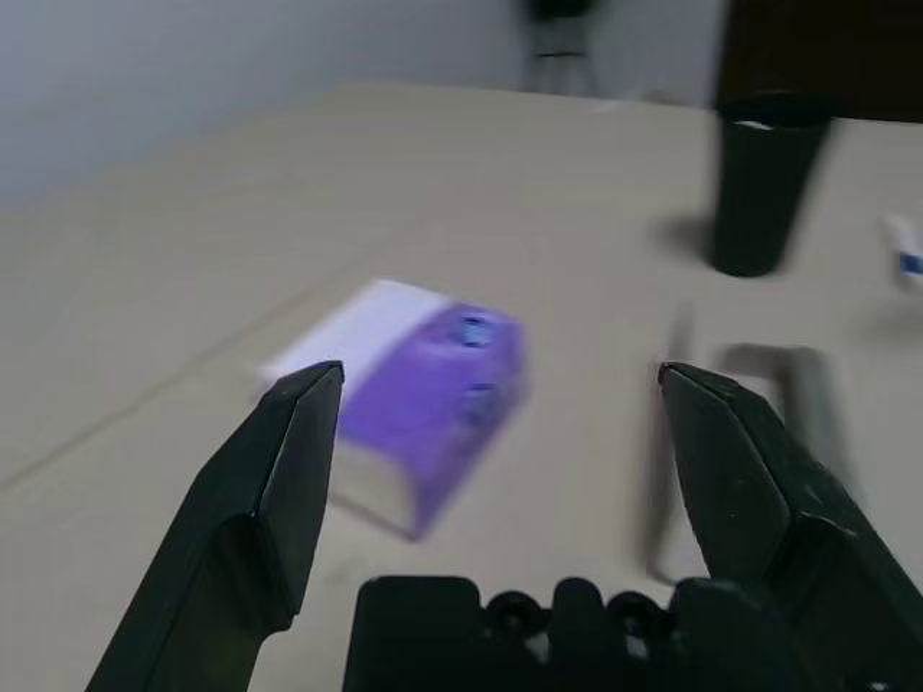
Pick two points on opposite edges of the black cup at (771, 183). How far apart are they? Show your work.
Physical size ≈ 12.7 cm
Opposite edges: (766, 273), (777, 93)
Apparent size = sqrt((777 - 766)^2 + (273 - 93)^2) = 180 px
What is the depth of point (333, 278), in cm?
50.0
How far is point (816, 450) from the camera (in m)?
0.266
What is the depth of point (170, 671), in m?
0.062
